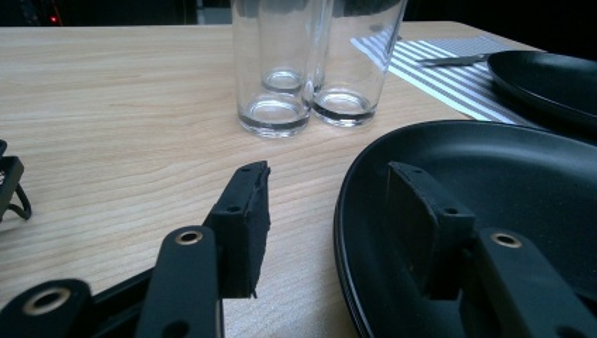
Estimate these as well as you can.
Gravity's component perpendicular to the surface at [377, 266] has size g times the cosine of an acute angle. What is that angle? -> 42°.
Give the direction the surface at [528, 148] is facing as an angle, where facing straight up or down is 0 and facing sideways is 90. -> 56°.
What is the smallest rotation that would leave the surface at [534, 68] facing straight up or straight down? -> 29°.
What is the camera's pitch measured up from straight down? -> 52°.
